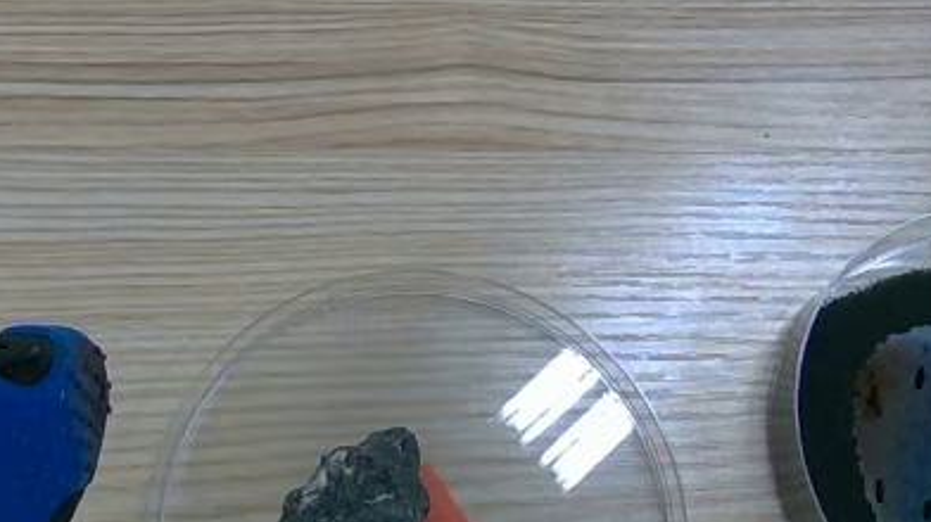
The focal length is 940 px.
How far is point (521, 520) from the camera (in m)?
0.172
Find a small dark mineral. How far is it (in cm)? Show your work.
Location: (362, 504)
Opposite edges: (280, 515), (423, 488)
Size in the image = sqrt((423 - 280)^2 + (515 - 488)^2) = 146 px
True size: about 2.5 cm
Depth = focal length * true size / size in the image = 940 * 2.5 / 146 = 16.1 cm
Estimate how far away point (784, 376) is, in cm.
18.0
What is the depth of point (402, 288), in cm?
18.6
